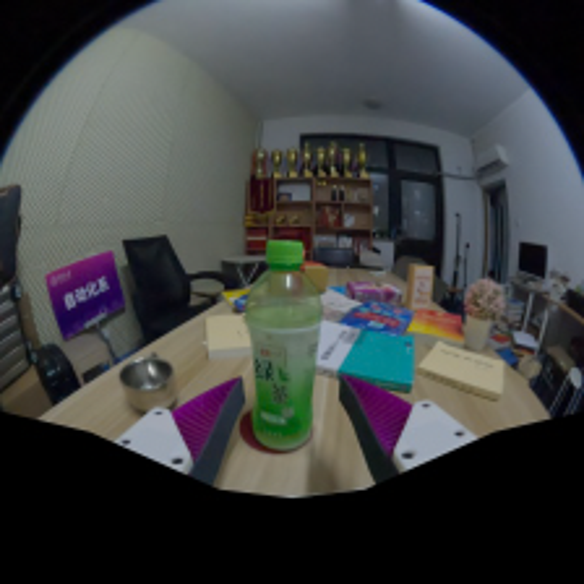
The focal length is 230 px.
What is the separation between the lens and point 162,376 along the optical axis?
25.6 centimetres

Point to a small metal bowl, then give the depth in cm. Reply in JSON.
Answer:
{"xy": [147, 381], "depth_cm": 24.7}

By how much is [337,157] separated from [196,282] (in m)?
2.560

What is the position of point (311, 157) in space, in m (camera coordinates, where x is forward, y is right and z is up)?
(2.958, 0.267, 1.969)

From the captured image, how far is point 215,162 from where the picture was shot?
7.242 ft

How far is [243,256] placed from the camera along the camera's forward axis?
292.0 centimetres

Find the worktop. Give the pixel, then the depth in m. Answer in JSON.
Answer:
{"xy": [204, 376], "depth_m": 0.326}

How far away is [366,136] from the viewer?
2.798 meters

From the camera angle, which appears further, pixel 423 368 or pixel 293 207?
pixel 293 207

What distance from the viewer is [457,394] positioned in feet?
0.863

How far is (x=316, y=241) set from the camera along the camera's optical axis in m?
3.119

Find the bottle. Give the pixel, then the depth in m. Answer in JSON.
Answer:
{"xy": [285, 345], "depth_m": 0.155}

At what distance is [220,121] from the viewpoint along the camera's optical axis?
2039mm

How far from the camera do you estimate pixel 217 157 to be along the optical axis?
222.3 cm

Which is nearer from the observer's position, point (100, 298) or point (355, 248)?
point (100, 298)

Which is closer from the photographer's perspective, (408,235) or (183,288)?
(183,288)

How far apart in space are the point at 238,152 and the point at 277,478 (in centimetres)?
333.6

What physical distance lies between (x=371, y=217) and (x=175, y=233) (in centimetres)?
241.0

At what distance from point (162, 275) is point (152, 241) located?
0.250 m

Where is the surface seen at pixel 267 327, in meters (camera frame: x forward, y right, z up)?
(0.153, -0.018, -0.025)
